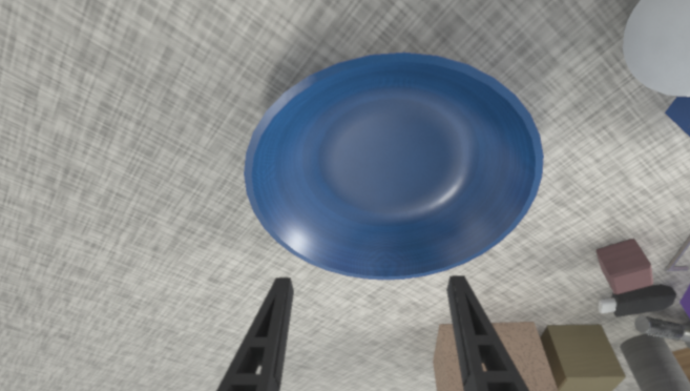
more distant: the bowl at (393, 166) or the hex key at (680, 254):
hex key
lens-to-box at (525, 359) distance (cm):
25.9
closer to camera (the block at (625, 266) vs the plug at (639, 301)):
block
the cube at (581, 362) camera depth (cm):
26.0
